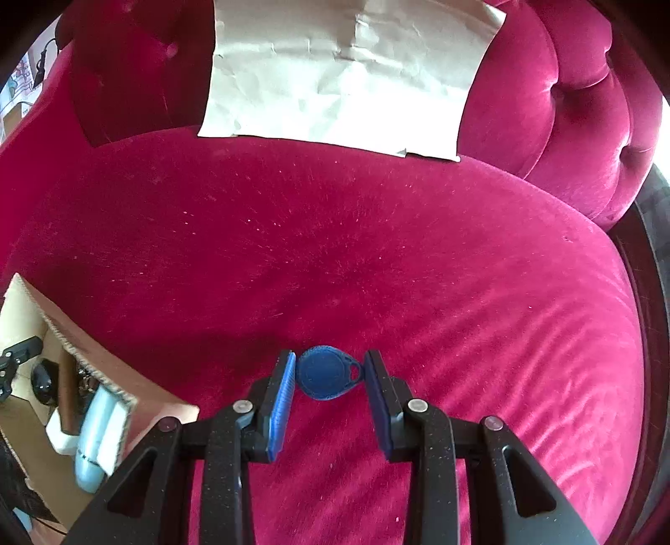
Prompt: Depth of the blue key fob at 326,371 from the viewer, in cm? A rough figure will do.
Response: 12 centimeters.

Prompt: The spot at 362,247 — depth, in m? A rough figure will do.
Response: It's roughly 0.18 meters from the lens.

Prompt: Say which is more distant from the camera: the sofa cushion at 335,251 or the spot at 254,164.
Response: I'd go with the spot at 254,164.

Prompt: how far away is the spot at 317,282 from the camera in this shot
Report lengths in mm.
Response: The spot at 317,282 sits about 170 millimeters away.

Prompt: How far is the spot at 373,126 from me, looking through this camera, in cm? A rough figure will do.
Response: Estimated at 24 centimeters.

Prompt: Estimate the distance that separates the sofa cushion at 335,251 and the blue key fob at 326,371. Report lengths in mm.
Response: About 91 millimeters apart.

